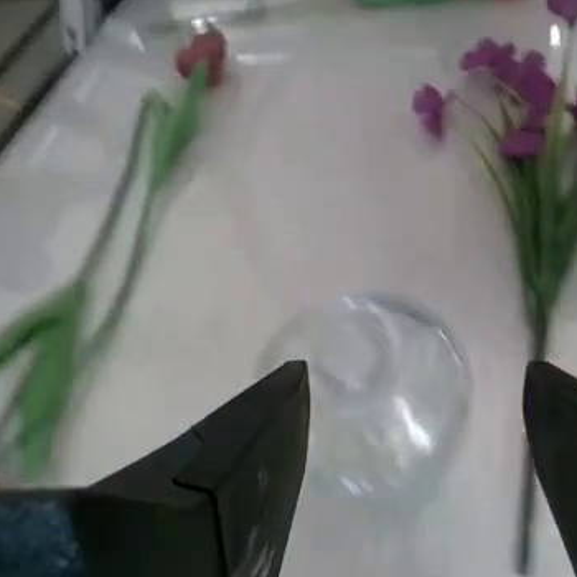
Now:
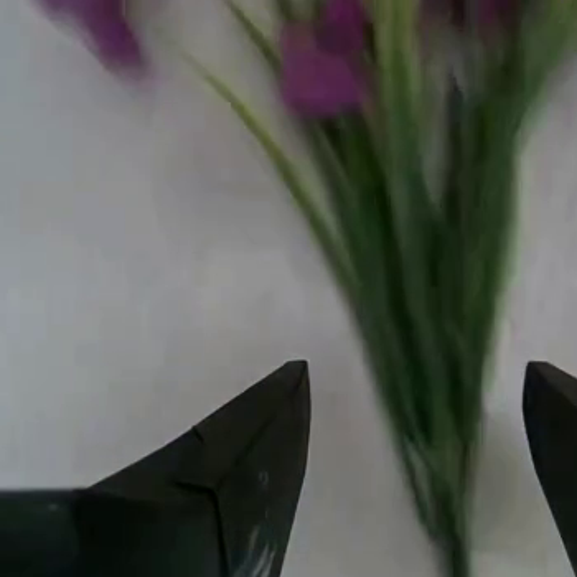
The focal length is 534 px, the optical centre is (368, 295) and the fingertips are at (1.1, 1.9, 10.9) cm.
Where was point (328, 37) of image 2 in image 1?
[526, 129]
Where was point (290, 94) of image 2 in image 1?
[503, 151]
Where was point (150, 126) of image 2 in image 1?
[436, 173]
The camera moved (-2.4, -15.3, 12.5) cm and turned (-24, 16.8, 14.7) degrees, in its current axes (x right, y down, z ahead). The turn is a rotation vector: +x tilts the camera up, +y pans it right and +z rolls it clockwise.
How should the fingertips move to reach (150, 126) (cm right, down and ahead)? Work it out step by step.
In image 1: (436, 173)
Lens distortion: small
Without the rotation = (436, 173) rotated by (24, -16.8, -14.7) degrees = (199, -104)
Shift in y = -104 − 126 = -230 px
Pixels from centre = -104 − 295 = -399 px
Depth = (focal length × move down − pixels from centre × move ahead) ÷ shift = (534 × (-15.3) − (-399) × 12.5) ÷ (-230) = (-8170.2 − (-4987.5)) ÷ (-230) = -3182.7 ÷ (-230) = 13.8 cm
Right of the camera = (x − centre x) × depth ÷ focal length = (150 − 368) × 13.8 ÷ 534 = -5.6 cm
Down from the camera = (y − centre y) × depth ÷ focal length = (126 − 295) × 13.8 ÷ 534 = -4.4 cm
Offset = (right, down, depth) − fingertips = (-5.6, -4.4, 13.8) − (1.1, 1.9, 10.9) = (-6.7, -6.3, 2.9) cm
Between the fingers? no
